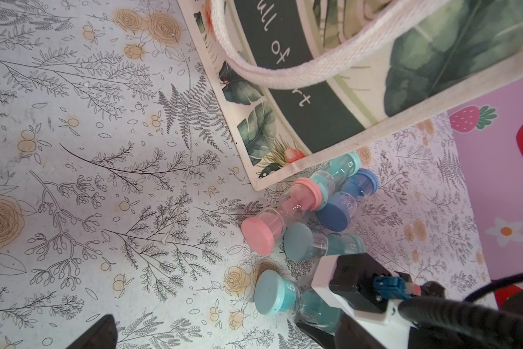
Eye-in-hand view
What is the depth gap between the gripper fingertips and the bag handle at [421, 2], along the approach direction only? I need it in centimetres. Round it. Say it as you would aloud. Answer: seven centimetres
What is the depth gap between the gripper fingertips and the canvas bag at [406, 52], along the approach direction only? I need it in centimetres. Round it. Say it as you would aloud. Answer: ten centimetres
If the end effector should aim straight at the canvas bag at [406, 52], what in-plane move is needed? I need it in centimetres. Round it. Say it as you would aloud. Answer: right: eleven centimetres / up: ten centimetres
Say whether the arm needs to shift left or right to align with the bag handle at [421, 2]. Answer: right
